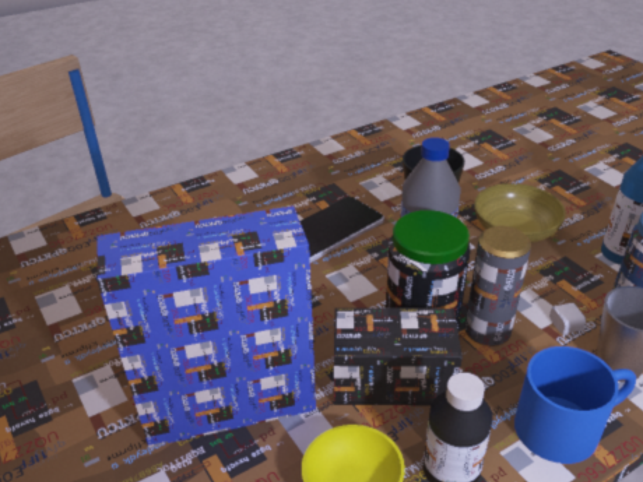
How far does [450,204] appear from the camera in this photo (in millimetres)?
749

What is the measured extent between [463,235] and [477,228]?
24.7 centimetres

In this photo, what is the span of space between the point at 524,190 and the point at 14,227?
2.187 meters

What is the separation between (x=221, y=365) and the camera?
1.979 ft

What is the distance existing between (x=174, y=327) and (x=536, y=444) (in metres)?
0.353

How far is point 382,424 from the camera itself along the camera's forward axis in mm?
659

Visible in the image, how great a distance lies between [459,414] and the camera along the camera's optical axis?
1.789 feet

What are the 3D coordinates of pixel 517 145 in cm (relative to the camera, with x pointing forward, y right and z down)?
(110.4, 32.4, -15.7)

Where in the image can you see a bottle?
[638,196]

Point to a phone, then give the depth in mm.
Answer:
[338,225], 919 mm

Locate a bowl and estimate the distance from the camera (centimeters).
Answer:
[520, 210], 94.2 centimeters

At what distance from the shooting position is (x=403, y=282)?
69.4cm

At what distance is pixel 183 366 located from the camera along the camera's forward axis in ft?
1.944

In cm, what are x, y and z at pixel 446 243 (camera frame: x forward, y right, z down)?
(67.4, 12.7, 0.3)

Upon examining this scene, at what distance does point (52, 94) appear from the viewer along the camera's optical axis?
1670 mm

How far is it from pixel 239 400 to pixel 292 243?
18.2cm

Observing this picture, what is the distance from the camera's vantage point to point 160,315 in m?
0.552
